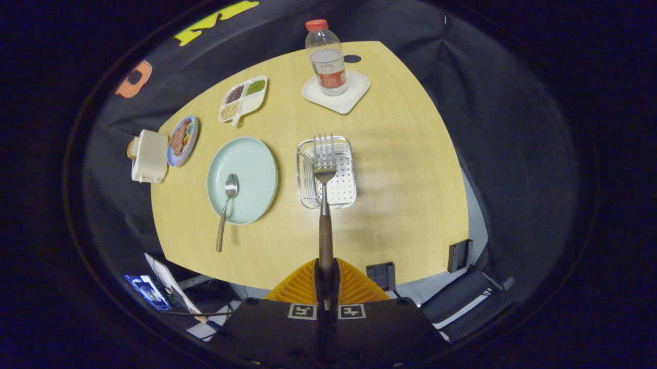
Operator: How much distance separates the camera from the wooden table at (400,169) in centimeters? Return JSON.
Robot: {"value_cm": 28.5}
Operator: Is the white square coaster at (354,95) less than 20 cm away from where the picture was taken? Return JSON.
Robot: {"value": false}
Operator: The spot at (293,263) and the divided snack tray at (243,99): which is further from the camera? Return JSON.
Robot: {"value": "divided snack tray at (243,99)"}
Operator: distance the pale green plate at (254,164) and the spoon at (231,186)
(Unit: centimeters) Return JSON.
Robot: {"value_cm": 8.1}
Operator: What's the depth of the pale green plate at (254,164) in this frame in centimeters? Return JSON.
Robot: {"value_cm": 32.9}
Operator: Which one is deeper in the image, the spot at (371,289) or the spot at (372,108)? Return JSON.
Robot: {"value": "spot at (372,108)"}
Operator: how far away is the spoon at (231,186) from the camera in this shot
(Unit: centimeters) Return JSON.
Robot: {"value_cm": 32.6}
